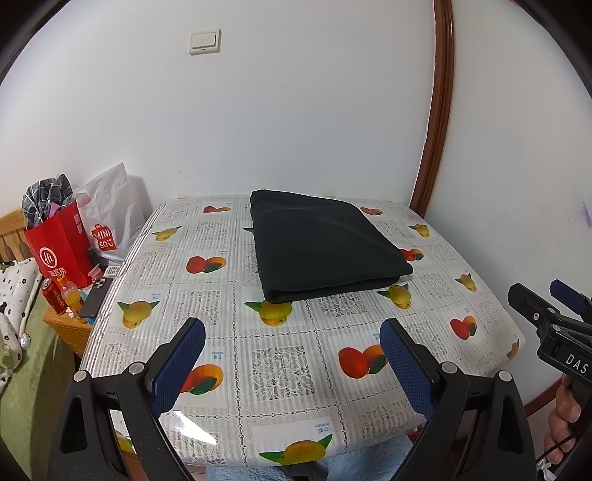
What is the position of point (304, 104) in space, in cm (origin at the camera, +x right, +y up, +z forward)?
(3.8, 45.6, 57.2)

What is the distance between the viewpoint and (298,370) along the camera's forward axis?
0.275 meters

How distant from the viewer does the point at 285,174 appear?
0.696 meters

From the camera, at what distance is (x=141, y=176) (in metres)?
0.603

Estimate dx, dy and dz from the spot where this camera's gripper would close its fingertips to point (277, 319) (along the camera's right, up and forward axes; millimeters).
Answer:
(-22, -62, 209)

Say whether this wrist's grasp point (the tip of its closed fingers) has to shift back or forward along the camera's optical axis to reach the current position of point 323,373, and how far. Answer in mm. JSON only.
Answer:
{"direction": "forward", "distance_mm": 143}

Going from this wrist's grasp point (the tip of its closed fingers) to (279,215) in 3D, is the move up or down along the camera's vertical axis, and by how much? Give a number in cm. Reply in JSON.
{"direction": "up", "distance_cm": 12.3}

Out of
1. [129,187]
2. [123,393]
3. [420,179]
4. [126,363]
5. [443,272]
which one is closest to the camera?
[123,393]

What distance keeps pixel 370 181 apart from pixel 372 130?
189 mm

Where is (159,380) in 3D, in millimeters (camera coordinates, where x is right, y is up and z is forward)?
(-46, -44, 61)

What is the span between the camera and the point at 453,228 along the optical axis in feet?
2.163

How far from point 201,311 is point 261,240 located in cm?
17.5

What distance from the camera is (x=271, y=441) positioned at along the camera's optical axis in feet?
0.633

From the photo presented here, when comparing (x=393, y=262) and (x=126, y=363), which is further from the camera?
(x=393, y=262)

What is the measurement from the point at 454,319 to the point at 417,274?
0.141m

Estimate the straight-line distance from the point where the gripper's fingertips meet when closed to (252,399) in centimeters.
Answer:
18.2

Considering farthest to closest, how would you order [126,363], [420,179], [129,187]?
[420,179] > [129,187] > [126,363]

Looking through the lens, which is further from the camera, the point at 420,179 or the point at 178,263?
the point at 420,179

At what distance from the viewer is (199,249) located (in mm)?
464

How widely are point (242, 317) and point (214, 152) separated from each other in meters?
0.525

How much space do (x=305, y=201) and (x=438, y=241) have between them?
0.431 metres

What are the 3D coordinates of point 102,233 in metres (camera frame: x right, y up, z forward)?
(-0.606, 0.073, 0.536)

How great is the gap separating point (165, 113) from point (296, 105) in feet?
1.323

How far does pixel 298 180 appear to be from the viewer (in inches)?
28.17

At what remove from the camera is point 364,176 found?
0.737 m

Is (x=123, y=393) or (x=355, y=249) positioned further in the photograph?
(x=355, y=249)

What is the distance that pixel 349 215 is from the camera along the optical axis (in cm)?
51.2
